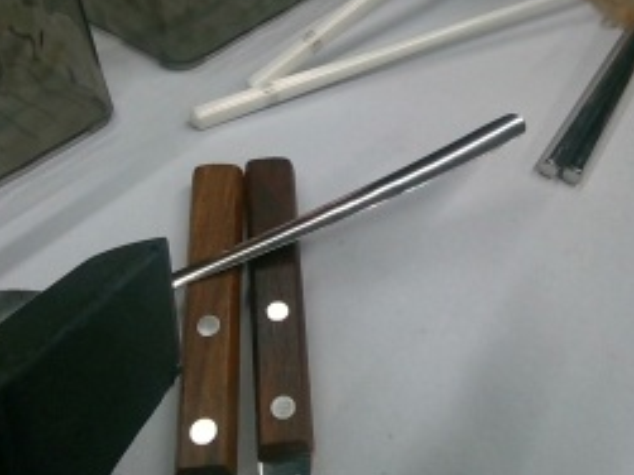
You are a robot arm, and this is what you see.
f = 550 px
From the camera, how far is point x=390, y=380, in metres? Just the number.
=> 0.152
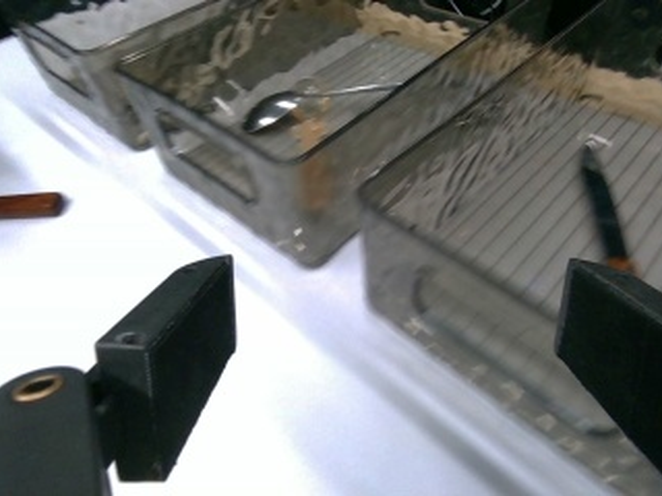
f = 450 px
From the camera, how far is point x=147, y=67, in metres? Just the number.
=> 0.307
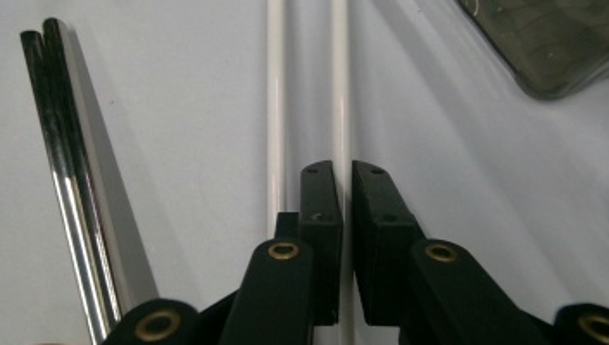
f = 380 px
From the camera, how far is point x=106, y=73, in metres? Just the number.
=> 0.134
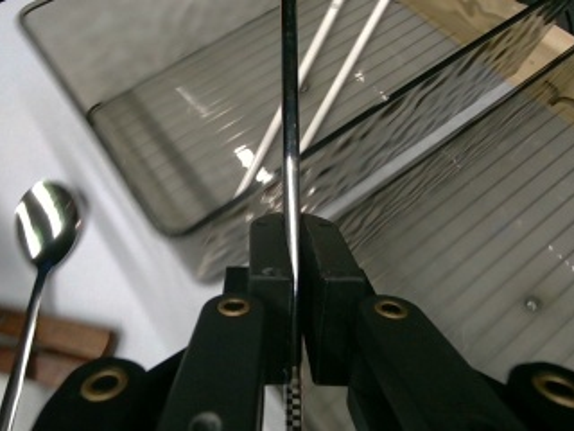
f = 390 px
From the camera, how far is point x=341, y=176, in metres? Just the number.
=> 0.200
